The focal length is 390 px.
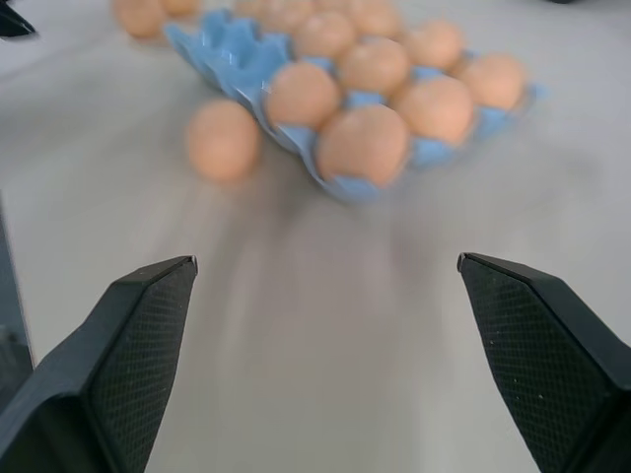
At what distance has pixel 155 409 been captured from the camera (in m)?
0.073

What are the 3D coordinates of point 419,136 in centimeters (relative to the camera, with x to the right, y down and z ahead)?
(5.6, -5.0, 20.0)

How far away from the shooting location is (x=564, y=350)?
6.3cm

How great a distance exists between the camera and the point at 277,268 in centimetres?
18.7

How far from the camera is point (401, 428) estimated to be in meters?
0.127

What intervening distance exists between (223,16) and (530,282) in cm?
30.5

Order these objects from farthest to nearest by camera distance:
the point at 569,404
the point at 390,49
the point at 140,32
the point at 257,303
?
the point at 140,32
the point at 390,49
the point at 257,303
the point at 569,404

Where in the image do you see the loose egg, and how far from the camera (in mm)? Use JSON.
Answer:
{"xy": [224, 139], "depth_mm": 200}

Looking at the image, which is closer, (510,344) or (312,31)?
(510,344)

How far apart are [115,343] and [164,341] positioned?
0.019m

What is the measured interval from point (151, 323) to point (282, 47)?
9.20 inches

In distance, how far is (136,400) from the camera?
66 millimetres

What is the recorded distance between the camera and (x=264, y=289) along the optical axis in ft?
0.586

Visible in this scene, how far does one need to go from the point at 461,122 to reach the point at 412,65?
0.194 feet

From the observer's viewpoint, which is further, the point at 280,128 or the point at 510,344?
the point at 280,128

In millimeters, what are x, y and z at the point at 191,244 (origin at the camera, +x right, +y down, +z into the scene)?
(-61, 5, 200)

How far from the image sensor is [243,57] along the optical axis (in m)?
0.281

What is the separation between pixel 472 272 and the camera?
0.099 meters
